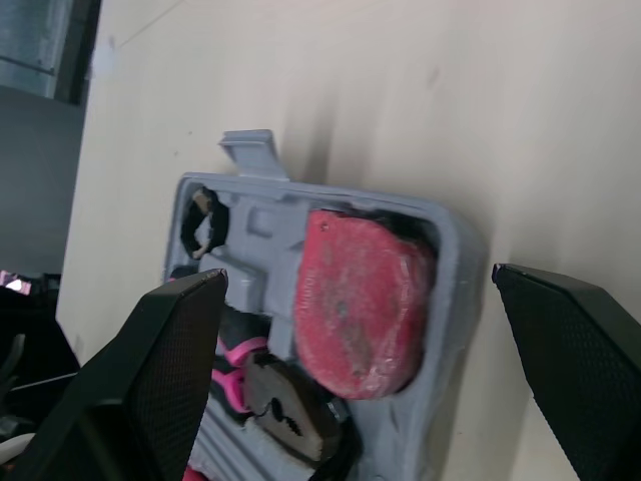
How far from the camera would you say pixel (225,362) is (cm)? Answer in a sentence.
It's about 18.9cm away.
Estimate how far from the lens pixel (343,409) is. Report lengths in cm. Tell me briefly.
Somewhere near 14.4cm.
Length of the straight line joining pixel (391,279) and pixel (225,362) (cm)? Answer in a sentence.
The distance is about 11.2cm.
Estimate, in the real 3D scene, the distance from pixel (549,210) to pixel (561,66). Report lengths in cm. Tell me briefly.
3.9cm
Pixel (547,28): more than 6cm from the lens or not?
Yes
What is the Euclidean distance between pixel (364,226) and pixel (547,28) (cm)? Tell me briefly.
Roughly 7.5cm.
Find the depth of pixel (364,226). Report lengths in cm. Tell me briefly.
Around 12.3cm.
